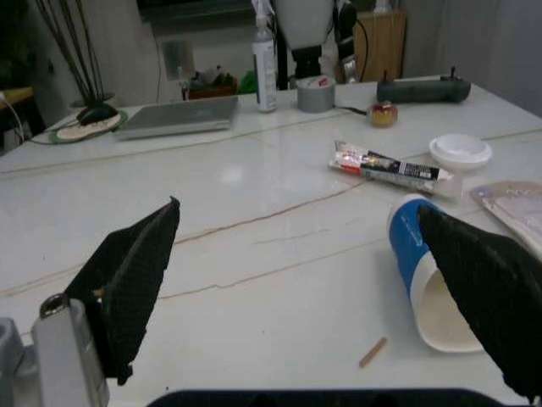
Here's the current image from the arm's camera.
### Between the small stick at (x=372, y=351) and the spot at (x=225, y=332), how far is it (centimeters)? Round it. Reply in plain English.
Measured in 3D, the distance from the spot at (x=225, y=332) to the small stick at (x=372, y=351) is 15 centimeters.

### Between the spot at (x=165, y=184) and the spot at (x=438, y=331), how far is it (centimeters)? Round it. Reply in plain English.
Measured in 3D, the distance from the spot at (x=438, y=331) to the spot at (x=165, y=184) is 47 centimeters.

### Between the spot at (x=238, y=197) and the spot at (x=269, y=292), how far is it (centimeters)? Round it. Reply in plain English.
Measured in 3D, the distance from the spot at (x=269, y=292) to the spot at (x=238, y=197) is 18 centimeters.

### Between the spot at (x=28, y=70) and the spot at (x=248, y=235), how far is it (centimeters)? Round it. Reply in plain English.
Measured in 3D, the distance from the spot at (x=248, y=235) to the spot at (x=28, y=70) is 302 centimeters.

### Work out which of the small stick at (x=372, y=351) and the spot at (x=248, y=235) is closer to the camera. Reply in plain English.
Of the two, the small stick at (x=372, y=351) and the spot at (x=248, y=235), the one nearest the camera is the small stick at (x=372, y=351).

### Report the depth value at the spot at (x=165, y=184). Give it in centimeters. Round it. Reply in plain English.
Looking through the camera, the spot at (x=165, y=184) is about 53 centimeters away.

